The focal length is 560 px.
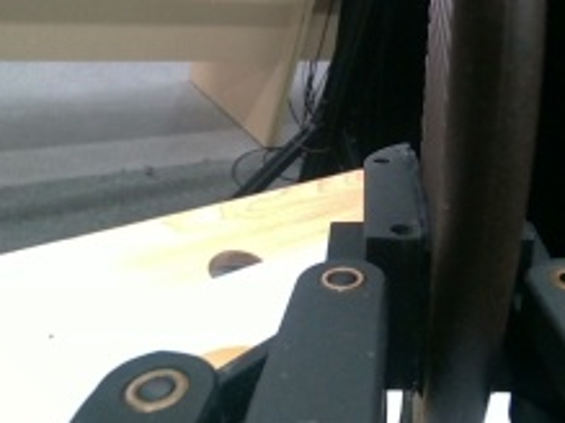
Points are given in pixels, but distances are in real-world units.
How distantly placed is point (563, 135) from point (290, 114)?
1072mm

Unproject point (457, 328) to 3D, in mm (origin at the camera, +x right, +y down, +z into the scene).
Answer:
(23, 15, 71)

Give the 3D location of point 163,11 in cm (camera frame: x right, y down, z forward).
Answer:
(-31.4, -53.8, 154.1)

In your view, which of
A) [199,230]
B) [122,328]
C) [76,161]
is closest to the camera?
[122,328]

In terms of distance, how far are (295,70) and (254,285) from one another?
1.53 m

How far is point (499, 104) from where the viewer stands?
0.06 m

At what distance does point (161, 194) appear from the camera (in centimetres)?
166.6

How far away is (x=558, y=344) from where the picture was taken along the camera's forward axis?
0.06 metres

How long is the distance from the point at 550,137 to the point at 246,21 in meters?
0.97

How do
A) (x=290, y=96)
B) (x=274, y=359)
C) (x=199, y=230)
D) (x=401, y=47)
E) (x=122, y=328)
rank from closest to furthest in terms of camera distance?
(x=274, y=359)
(x=122, y=328)
(x=199, y=230)
(x=401, y=47)
(x=290, y=96)

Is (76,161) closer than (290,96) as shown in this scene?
Yes

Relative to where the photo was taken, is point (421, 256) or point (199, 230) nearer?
point (421, 256)

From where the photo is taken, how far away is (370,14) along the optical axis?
1.34m

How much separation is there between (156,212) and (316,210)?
3.634 ft

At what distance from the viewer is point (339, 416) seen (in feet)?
0.18

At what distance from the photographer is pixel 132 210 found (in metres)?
1.58

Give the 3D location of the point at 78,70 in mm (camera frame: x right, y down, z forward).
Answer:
(-745, -524, 2179)

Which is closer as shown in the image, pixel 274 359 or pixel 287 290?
pixel 274 359

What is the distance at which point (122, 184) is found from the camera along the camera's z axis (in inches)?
65.71

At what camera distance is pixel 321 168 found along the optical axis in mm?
1613

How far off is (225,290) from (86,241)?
121 mm

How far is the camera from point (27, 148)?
1.73 m
